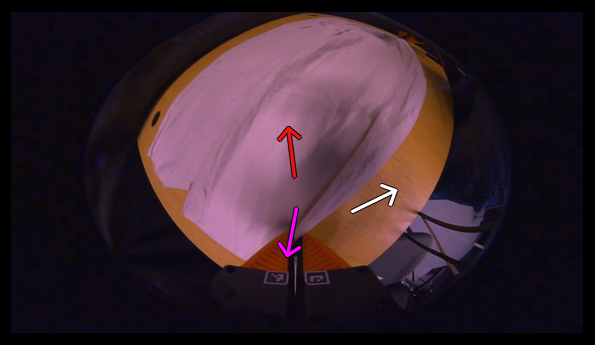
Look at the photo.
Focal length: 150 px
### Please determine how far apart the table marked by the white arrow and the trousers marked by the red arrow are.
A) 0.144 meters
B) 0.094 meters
A)

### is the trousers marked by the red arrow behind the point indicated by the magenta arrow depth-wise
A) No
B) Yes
B)

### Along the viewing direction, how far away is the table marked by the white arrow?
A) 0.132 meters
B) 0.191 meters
A)

